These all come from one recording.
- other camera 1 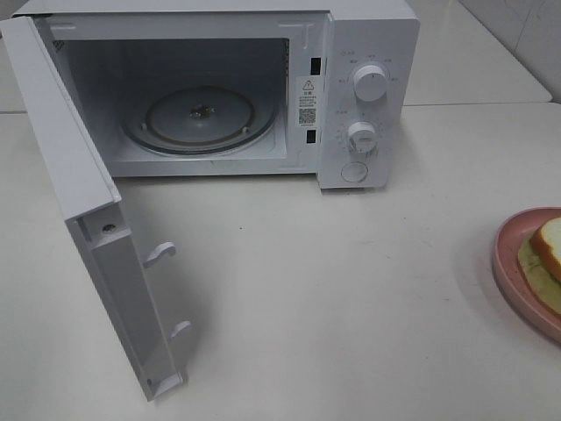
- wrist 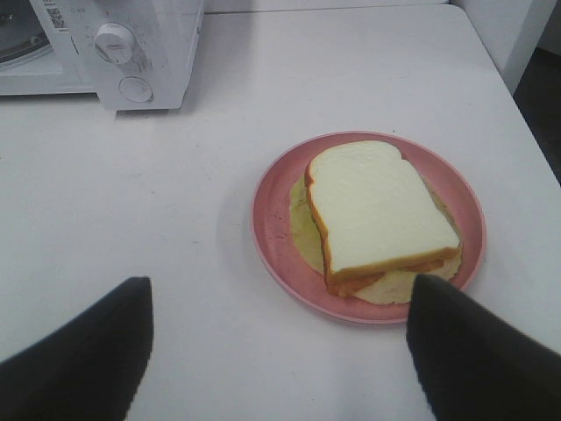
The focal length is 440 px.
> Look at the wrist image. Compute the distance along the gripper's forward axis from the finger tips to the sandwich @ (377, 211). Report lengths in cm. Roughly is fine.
24 cm
